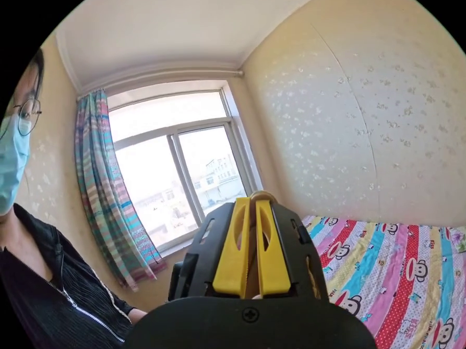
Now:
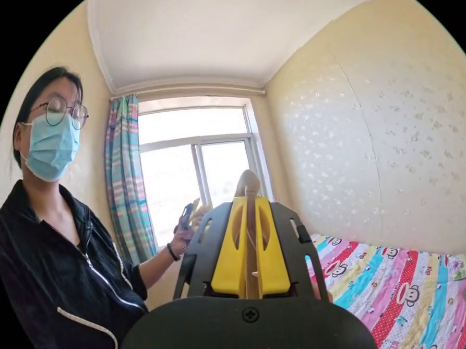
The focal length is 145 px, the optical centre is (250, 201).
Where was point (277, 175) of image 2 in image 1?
[263, 158]
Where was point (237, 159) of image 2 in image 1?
[218, 145]
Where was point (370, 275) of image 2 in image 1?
[375, 253]
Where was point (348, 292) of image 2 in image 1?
[357, 274]
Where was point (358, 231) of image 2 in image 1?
[354, 209]
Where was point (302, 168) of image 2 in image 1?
[289, 149]
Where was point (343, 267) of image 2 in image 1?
[346, 248]
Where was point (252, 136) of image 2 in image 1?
[233, 120]
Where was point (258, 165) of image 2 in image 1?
[241, 150]
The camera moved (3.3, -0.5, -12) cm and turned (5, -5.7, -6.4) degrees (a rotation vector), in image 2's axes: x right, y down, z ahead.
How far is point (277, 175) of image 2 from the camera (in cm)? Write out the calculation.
In image 1: (263, 158)
Lens distortion: small
Without the rotation = (263, 158) rotated by (-5, 5.7, 6.4) degrees = (281, 173)
Disparity in x = 281 − 277 = 4 px, too small to triangulate
Estimated depth ≈ 200.6 cm
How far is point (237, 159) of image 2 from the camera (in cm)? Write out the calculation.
In image 1: (218, 145)
Lens distortion: small
Without the rotation = (218, 145) rotated by (-5, 5.7, 6.4) degrees = (239, 158)
Disparity in x = 239 − 237 = 2 px, too small to triangulate
Estimated depth ≈ 202.4 cm
